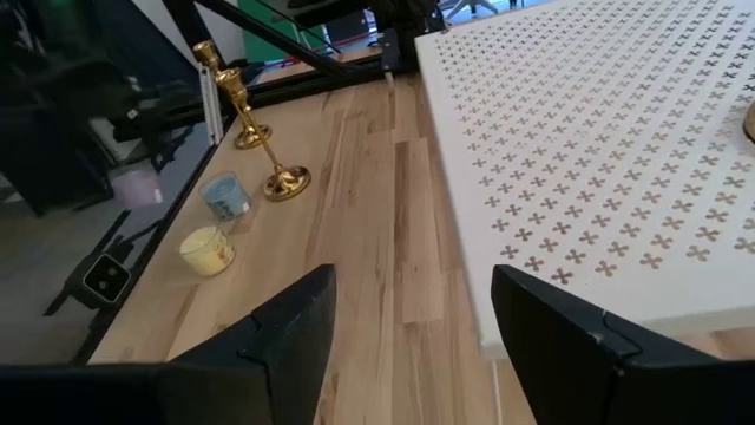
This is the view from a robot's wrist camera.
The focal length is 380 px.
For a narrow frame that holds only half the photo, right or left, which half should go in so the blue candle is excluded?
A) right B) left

A

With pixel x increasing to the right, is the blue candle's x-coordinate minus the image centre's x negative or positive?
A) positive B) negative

B

